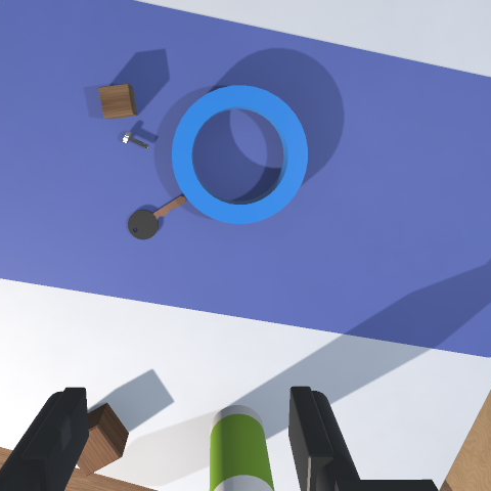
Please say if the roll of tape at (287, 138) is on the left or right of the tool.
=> Right.
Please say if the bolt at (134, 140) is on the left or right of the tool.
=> Left.
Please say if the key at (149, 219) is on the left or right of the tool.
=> Left.
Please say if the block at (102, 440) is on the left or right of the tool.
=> Left.
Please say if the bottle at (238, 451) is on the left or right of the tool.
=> Right.
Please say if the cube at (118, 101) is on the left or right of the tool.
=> Left.
